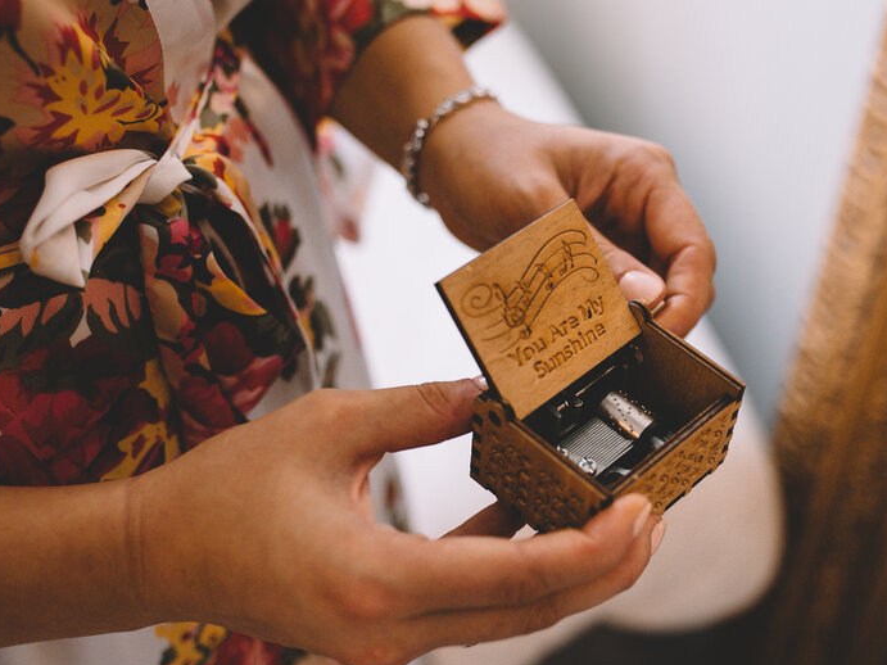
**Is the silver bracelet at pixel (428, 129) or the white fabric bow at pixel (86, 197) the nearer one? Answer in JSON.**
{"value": "white fabric bow"}

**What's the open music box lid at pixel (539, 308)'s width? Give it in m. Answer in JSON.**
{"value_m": 0.058}

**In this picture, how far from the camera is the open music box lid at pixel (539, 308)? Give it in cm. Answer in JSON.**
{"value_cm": 31.4}

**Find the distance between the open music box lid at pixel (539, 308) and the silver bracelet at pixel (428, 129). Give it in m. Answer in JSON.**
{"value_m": 0.154}

